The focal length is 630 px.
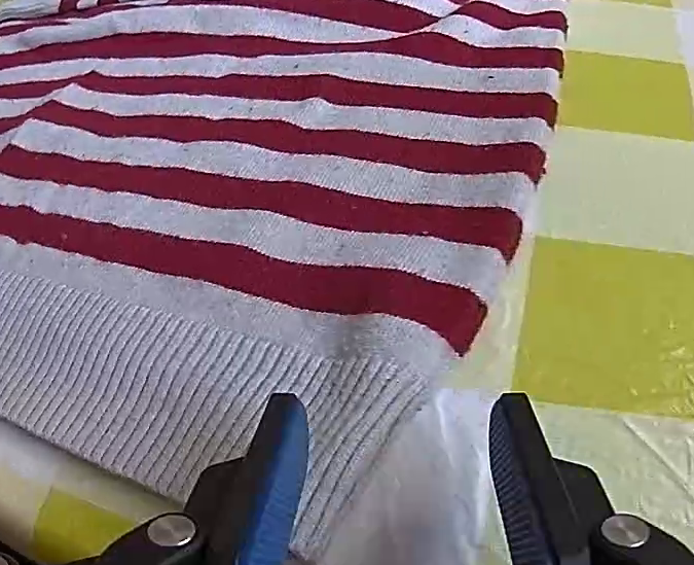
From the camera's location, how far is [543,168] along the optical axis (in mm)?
194

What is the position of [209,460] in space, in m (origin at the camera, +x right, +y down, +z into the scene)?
(-0.034, 0.044, 0.148)

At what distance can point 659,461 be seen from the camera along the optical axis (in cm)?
13.2

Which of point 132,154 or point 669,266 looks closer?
point 669,266

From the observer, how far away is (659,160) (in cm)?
19.5

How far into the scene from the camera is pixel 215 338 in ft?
0.563

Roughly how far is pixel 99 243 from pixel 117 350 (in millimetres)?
48

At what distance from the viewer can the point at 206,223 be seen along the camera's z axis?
0.202 meters

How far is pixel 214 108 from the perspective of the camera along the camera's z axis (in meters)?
0.246

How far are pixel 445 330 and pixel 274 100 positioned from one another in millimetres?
128

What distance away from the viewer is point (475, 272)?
0.169 metres

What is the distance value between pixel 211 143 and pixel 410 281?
0.341 feet

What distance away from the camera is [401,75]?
0.235 m

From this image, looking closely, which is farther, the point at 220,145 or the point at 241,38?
the point at 241,38

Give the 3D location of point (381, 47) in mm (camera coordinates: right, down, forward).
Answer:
(14, -96, 248)

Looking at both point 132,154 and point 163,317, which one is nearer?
point 163,317

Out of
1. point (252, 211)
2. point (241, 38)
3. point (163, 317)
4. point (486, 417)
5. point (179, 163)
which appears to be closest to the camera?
point (486, 417)

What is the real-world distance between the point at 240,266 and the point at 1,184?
5.23 inches

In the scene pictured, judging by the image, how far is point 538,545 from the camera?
81 millimetres

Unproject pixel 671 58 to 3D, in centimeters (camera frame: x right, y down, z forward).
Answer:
(13.8, -9.5, 23.2)

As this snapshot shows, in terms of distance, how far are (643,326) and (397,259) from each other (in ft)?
0.232

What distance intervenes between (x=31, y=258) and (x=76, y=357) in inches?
2.18

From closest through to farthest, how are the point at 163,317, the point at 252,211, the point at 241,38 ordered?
the point at 163,317, the point at 252,211, the point at 241,38
